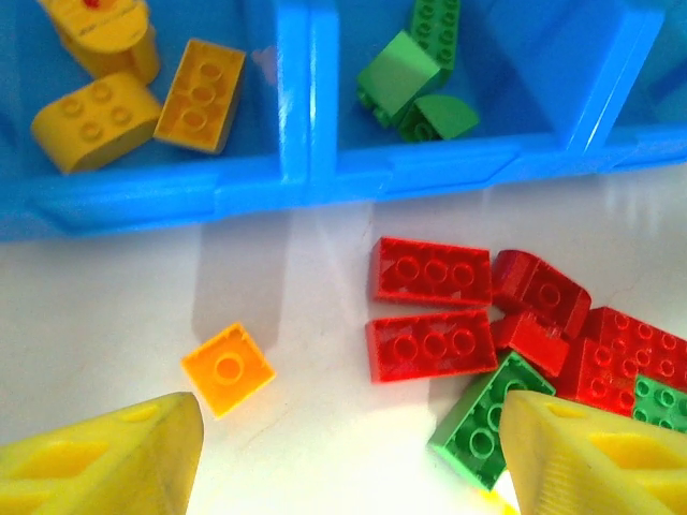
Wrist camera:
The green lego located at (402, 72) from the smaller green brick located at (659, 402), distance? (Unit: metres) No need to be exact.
Approximately 0.23 m.

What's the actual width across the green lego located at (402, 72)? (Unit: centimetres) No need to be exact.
Approximately 4 cm.

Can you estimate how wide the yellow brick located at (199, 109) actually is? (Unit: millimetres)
Approximately 34 mm.

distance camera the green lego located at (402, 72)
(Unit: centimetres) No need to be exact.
Approximately 24 cm.

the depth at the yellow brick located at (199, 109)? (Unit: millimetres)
Approximately 221 mm.

